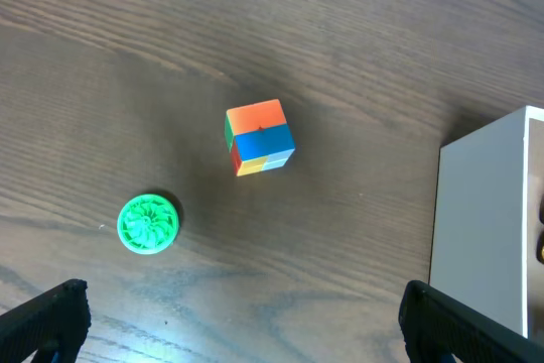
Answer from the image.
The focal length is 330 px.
On a mirror-reversed display of this view, which side of the green round toy would the multicoloured cube at (261,145) show up on, left or right?
=> left
With zero at the image's left edge, would a horizontal ruler reading at the multicoloured cube at (261,145) exceed one at the green round toy?
=> yes
